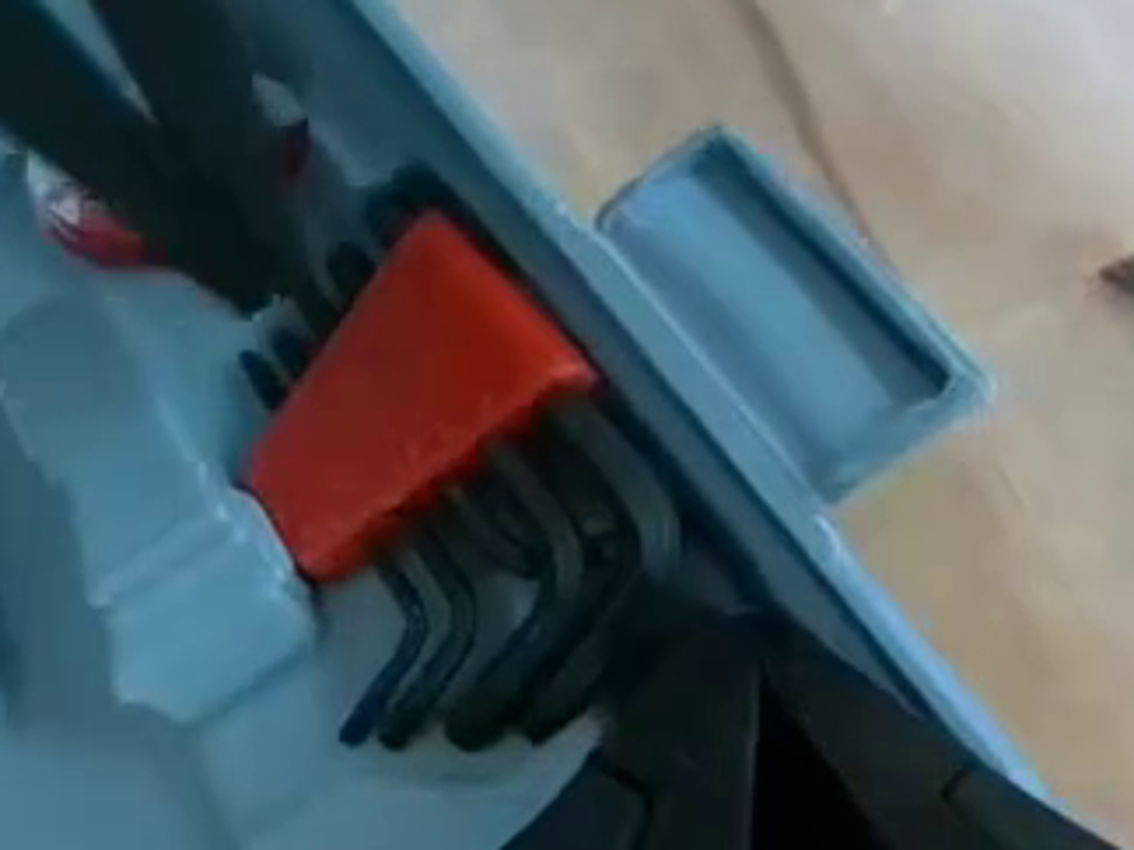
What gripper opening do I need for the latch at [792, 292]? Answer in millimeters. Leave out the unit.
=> 18
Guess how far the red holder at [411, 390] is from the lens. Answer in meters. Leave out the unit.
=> 0.117
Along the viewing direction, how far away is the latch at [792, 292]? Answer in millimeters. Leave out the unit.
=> 110
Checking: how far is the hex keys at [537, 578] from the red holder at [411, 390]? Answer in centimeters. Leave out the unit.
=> 2.3
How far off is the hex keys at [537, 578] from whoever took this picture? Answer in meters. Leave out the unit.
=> 0.115
